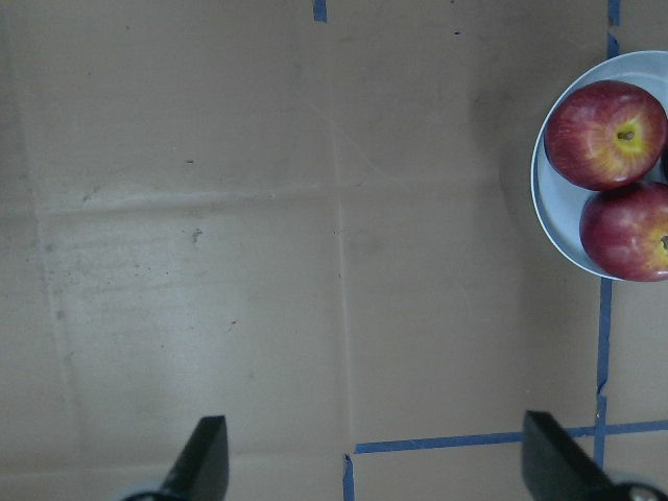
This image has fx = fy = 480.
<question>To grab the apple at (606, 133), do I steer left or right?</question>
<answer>right</answer>
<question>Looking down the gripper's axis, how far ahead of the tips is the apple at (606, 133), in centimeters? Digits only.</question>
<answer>18.9</answer>
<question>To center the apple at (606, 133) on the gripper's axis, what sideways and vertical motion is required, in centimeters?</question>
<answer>17.3 to the right and 12.1 up</answer>
